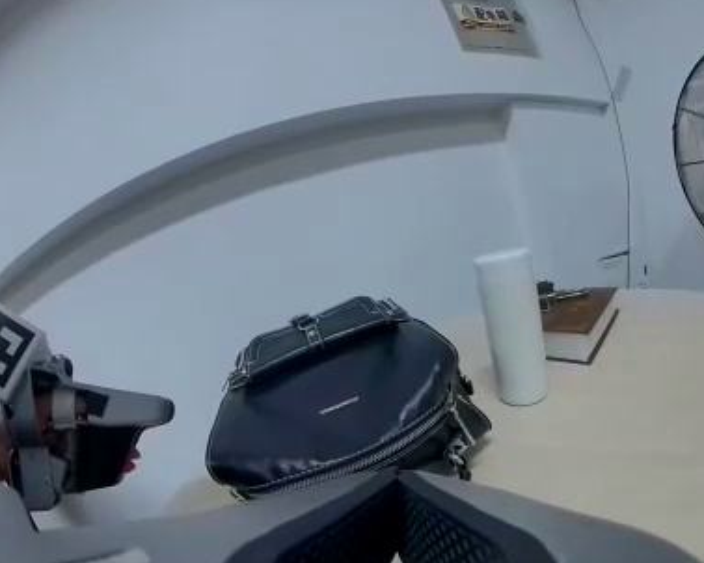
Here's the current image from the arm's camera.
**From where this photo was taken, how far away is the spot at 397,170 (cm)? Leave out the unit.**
108.8

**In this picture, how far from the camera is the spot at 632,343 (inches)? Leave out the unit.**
10.6

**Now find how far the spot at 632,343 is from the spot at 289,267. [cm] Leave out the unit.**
100.0

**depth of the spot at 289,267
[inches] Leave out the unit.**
41.3

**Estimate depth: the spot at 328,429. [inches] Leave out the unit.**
8.5

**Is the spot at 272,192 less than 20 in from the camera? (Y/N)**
N

